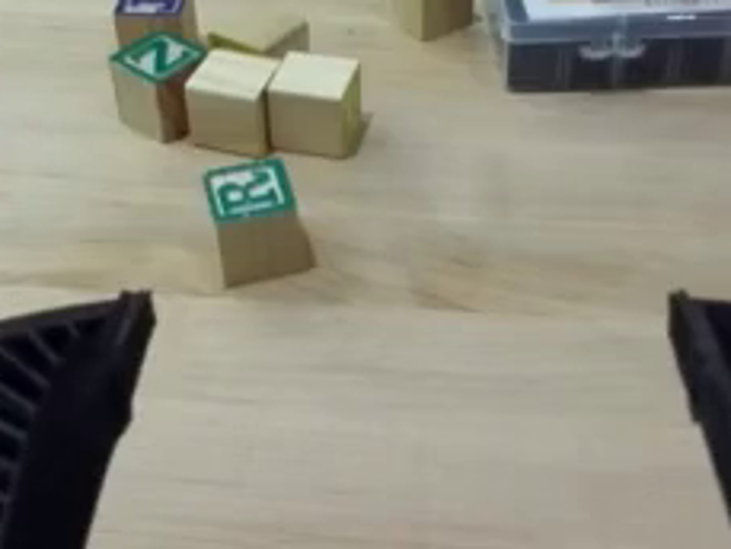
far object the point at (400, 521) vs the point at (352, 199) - the point at (352, 199)
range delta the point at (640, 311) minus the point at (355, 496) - 53 mm
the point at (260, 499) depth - 347 mm
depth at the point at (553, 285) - 410 mm
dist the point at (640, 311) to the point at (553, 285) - 31 mm
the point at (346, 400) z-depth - 374 mm
